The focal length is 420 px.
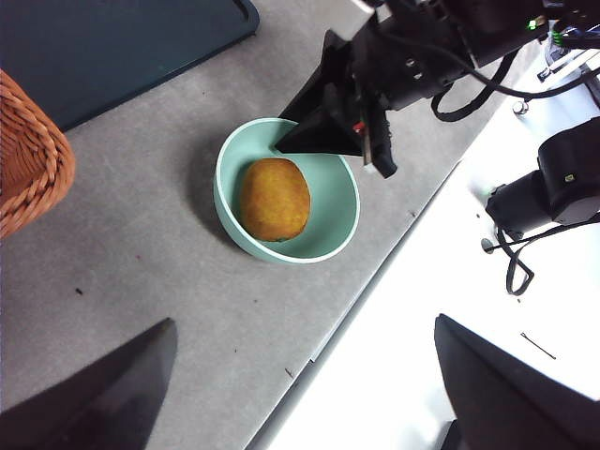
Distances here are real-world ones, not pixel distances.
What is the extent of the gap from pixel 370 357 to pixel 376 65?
23.5 centimetres

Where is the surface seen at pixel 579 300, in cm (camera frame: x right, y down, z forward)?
(34.7, 9.5, 54.4)

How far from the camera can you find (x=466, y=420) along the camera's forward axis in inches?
4.00

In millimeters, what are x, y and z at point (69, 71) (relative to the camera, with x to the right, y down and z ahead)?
(-178, -115, 320)

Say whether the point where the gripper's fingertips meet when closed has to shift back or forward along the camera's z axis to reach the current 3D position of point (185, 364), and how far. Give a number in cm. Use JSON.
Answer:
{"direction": "forward", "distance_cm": 16.9}

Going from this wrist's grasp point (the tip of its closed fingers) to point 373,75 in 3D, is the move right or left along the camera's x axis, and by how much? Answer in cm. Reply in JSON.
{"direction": "right", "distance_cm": 4.5}

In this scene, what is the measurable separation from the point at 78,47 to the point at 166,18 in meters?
0.087

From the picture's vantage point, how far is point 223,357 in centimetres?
30.6

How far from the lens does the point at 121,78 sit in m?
0.339

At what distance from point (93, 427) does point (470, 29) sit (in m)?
0.268

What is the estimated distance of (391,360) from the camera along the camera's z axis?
37.4cm

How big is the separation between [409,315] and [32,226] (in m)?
0.312

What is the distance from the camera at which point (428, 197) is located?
475mm

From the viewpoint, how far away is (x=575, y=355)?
501mm

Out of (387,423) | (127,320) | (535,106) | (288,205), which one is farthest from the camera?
(535,106)

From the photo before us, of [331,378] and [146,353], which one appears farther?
[331,378]

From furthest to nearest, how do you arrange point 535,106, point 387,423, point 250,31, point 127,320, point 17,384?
point 535,106
point 250,31
point 387,423
point 127,320
point 17,384

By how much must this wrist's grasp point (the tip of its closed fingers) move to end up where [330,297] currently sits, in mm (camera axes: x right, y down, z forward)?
(19, 33, 245)

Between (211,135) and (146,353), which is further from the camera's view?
(211,135)

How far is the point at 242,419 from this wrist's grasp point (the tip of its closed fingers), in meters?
0.209

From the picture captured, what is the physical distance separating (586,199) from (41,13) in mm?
480

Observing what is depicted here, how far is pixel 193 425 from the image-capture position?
282mm

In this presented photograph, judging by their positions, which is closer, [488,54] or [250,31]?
[488,54]

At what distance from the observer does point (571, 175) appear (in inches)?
15.48

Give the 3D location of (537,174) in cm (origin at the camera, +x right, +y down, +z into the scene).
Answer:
(25.0, -5.5, 46.4)

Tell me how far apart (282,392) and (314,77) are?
247mm

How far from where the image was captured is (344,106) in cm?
31.2
